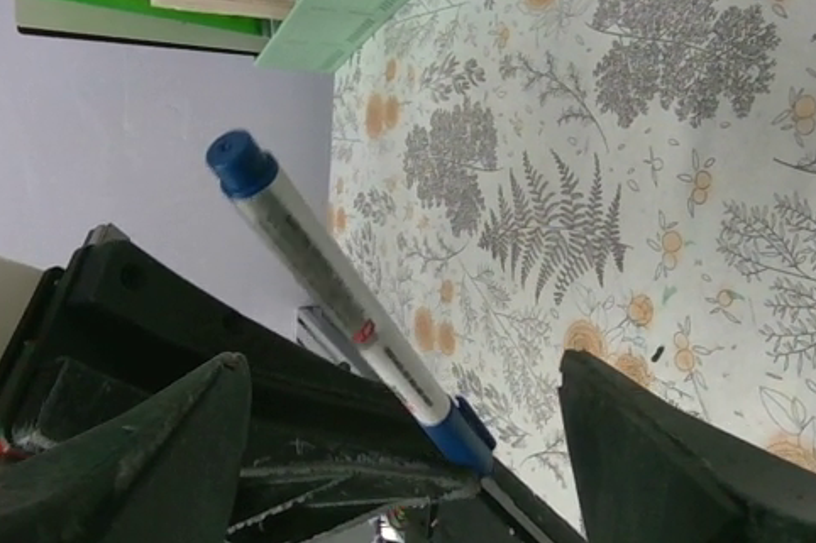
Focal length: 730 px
how far r the fingers from the marker near (259,190)

4.9 cm

